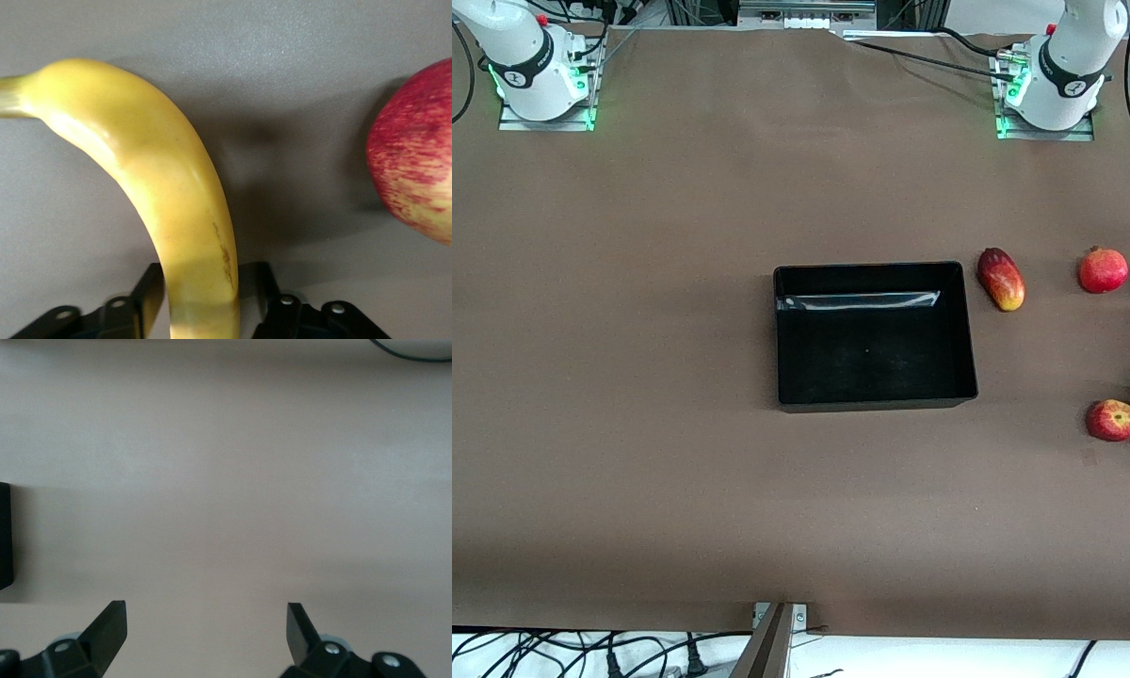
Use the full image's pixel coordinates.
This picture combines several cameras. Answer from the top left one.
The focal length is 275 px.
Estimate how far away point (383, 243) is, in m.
0.143
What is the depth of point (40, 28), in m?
0.123
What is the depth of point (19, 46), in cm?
12.6
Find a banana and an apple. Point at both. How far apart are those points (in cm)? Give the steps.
Banana: at (170, 184), depth ~ 10.4 cm
Apple: at (416, 177), depth ~ 8.8 cm
Offset across the image ~ 8.3 cm
Depth offset = 10.4 - 8.8 = 1.6 cm
Distance = sqrt(offset across the image**2 + depth offset**2) = sqrt(8.3**2 + 1.6**2) = 8.5 cm
